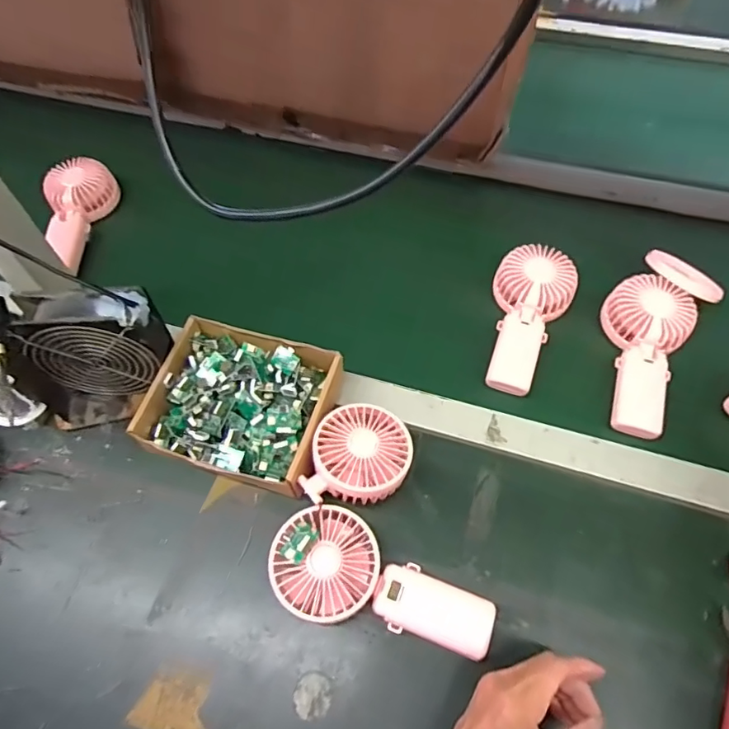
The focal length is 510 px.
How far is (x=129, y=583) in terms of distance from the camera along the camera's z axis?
1.471 ft

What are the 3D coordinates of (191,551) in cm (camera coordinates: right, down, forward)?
(-15.5, 16.8, 46.1)

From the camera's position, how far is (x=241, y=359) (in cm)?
50.4

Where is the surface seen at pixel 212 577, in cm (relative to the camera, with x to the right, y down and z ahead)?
(-13.3, 18.7, 44.9)

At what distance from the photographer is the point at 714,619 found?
16.57 inches

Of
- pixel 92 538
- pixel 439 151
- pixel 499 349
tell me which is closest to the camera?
pixel 92 538

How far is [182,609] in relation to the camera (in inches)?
17.19

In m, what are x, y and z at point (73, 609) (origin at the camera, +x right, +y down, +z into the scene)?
(-0.248, 0.209, 0.438)

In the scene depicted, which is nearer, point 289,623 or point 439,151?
point 289,623

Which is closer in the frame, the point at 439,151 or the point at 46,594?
the point at 46,594

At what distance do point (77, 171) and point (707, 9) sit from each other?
1.06m

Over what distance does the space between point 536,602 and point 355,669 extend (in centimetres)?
16.1

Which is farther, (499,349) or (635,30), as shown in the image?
(635,30)

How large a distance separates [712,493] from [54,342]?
61.1cm

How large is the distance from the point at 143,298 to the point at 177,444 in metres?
0.14

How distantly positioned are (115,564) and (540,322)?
476 millimetres

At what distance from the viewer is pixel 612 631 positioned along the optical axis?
426 millimetres

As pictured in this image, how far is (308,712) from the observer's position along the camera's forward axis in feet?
1.30

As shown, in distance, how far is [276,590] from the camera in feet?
1.32

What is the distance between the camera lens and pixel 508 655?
1.337 feet

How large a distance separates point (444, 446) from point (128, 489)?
308 mm

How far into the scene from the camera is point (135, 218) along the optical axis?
71.3cm

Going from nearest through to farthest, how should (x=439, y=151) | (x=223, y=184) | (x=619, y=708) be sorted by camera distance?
(x=619, y=708), (x=439, y=151), (x=223, y=184)
